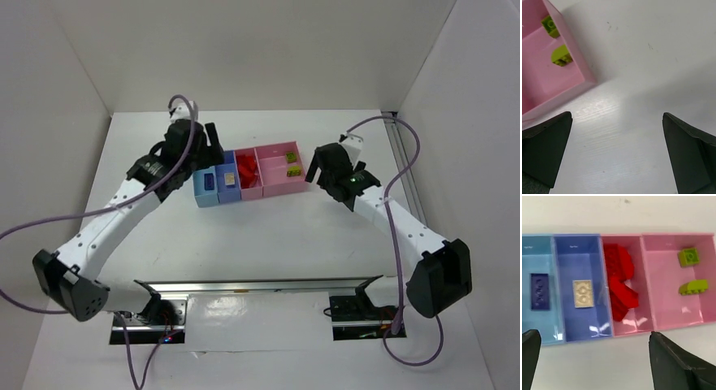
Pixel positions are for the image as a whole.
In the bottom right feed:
| length estimate for the whitish lego at (583, 293) | 4.9 cm |
| est. length of the dark blue lego at (539, 292) | 6.1 cm |
| the dark blue lego at (539, 292) width (real) | 3.0 cm |
| gripper opening for the whitish lego at (583, 293) | 3.4 cm |
